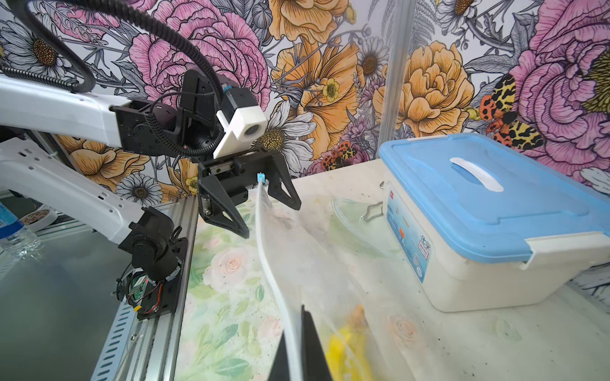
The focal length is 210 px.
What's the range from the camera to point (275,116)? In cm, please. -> 67.6 centimeters.
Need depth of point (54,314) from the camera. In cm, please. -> 44.3 centimeters.
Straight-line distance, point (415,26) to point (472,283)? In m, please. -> 0.659 meters.
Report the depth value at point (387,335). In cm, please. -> 35.6 centimeters.
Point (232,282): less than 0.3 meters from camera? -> No.
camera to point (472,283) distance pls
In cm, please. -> 31.0 centimeters.
